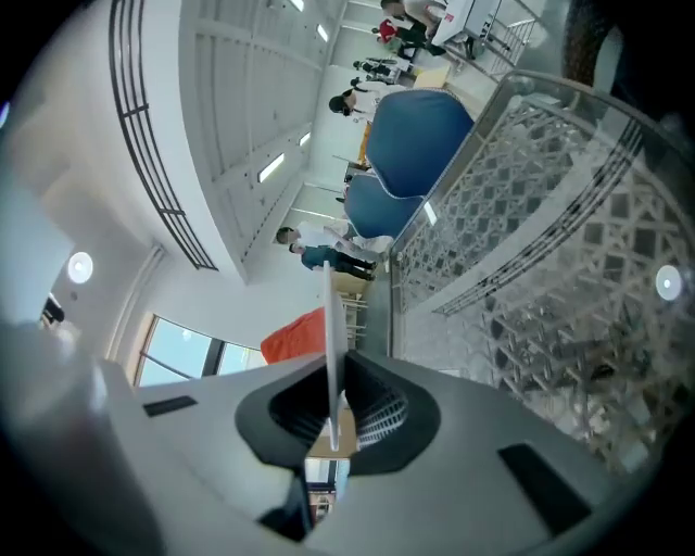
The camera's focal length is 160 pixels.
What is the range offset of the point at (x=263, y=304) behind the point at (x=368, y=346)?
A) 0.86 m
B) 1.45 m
A) 0.86 m
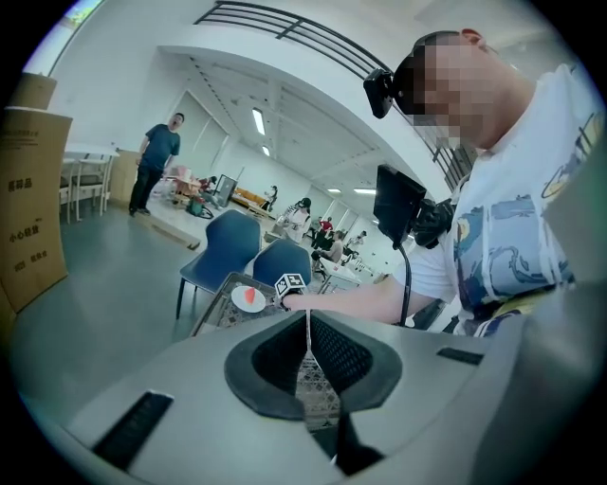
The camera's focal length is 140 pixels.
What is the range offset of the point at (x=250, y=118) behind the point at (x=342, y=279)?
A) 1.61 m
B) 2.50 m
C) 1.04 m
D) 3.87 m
C) 1.04 m
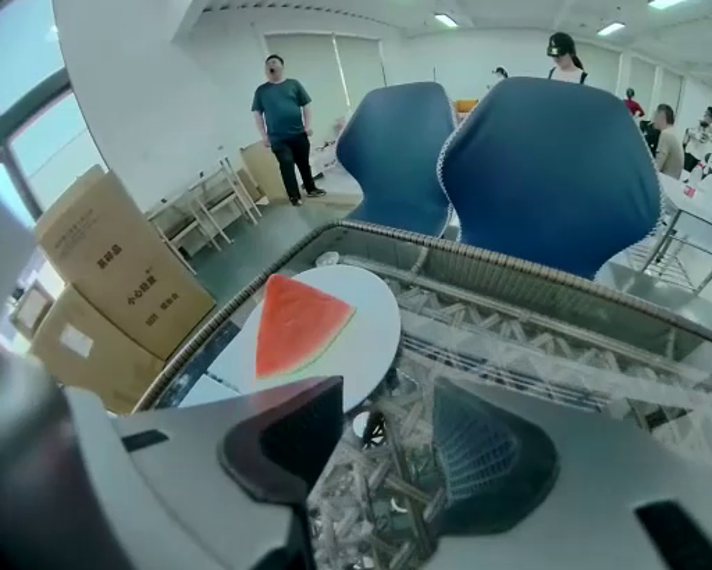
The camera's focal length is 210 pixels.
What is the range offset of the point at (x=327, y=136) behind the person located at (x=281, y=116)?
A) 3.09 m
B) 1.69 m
B) 1.69 m
